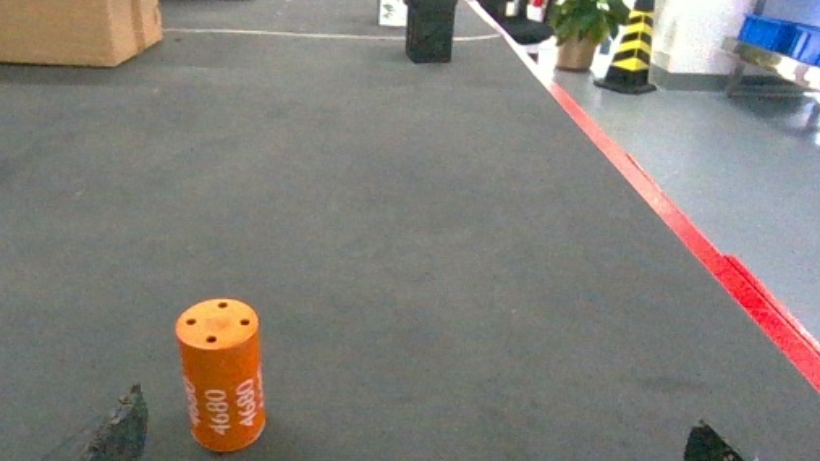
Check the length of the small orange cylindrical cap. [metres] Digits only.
0.091
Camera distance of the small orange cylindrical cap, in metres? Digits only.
0.352
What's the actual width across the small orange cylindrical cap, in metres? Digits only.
0.043
